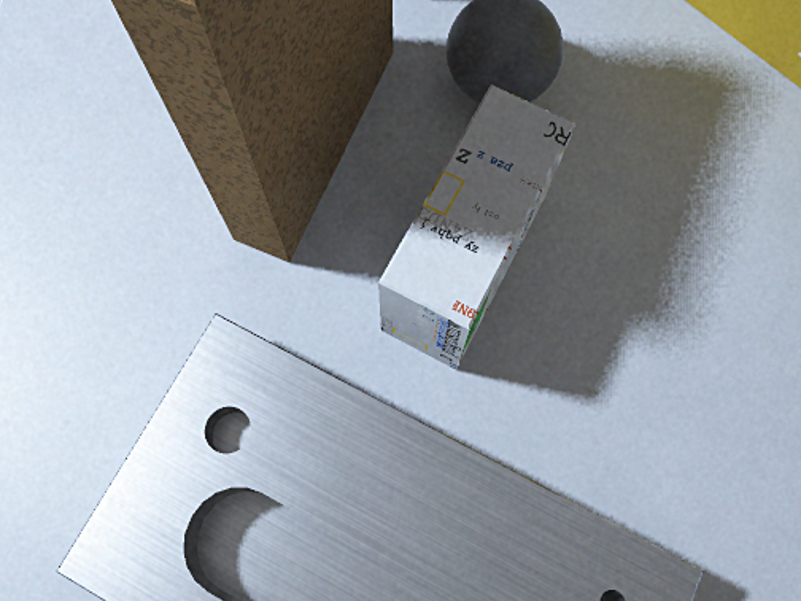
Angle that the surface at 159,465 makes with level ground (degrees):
0
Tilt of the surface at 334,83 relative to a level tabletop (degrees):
90
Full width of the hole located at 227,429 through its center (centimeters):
1.3
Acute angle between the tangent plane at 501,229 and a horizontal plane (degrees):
0
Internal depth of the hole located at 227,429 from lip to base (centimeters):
1.1
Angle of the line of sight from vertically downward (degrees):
16
